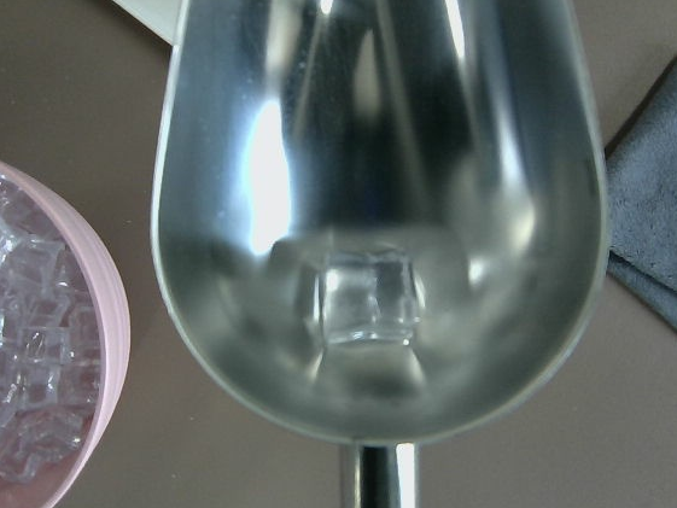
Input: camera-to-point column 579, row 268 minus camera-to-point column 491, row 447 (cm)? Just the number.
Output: -18.3
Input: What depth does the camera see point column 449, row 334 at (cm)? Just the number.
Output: 14.4
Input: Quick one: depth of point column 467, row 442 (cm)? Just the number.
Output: 33.4
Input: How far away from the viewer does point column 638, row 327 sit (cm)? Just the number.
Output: 32.3
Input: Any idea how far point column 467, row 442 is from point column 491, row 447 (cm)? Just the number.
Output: 1.4
